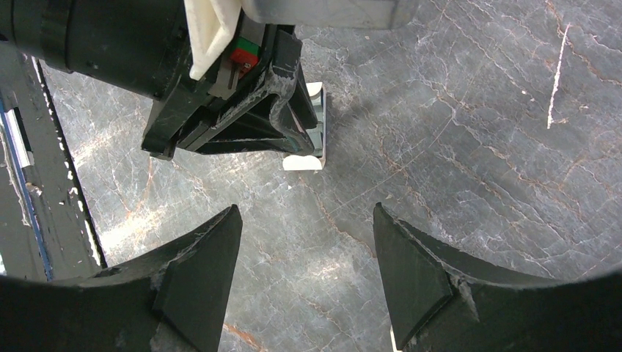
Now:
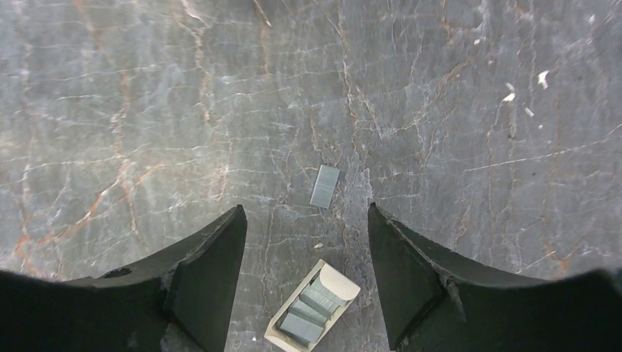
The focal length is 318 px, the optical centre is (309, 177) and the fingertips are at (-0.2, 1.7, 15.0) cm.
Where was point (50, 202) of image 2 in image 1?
[130, 181]
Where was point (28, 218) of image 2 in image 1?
[125, 199]
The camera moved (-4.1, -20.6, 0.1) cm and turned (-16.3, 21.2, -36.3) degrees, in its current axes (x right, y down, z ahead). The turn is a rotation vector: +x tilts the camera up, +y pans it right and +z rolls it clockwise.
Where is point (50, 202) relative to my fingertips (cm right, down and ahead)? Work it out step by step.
In image 1: (130, 181)
Lens distortion: small
Without the rotation = (130, 181) rotated by (16.3, -21.2, 36.3) degrees = (-15, -135)
Disparity in y = -135 - 202 = -337 px
Pixels from centre = -135 - 177 = -312 px
Depth = (focal length · move down - pixels from centre · move ahead) / disparity = (318 · (-20.6) - (-312) · 0.1) / (-337) = (-6550.8 - (-31.2)) / (-337) = -6519.6 / (-337) = 19.3 cm
Right of the camera ≈ -15.9 cm
Down from the camera ≈ 1.5 cm
Offset = (right, down, depth) - fingertips = (-15.9, 1.5, 19.3) - (-0.2, 1.7, 15.0) = (-15.7, -0.2, 4.3) cm
Would the fingertips close on that exact spot? no
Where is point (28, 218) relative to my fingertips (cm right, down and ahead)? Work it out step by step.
In image 1: (125, 199)
Lens distortion: small
Without the rotation = (125, 199) rotated by (16.3, -21.2, 36.3) degrees = (-36, -117)
Disparity in y = -117 - 218 = -335 px
Pixels from centre = -117 - 177 = -294 px
Depth = (focal length · move down - pixels from centre · move ahead) / disparity = (318 · (-20.6) - (-294) · 0.1) / (-335) = (-6550.8 - (-29.4)) / (-335) = -6521.4 / (-335) = 19.5 cm
Right of the camera ≈ -17.4 cm
Down from the camera ≈ 2.6 cm
Offset = (right, down, depth) - fingertips = (-17.4, 2.6, 19.5) - (-0.2, 1.7, 15.0) = (-17.2, 0.9, 4.5) cm
Would the fingertips close on that exact spot? no
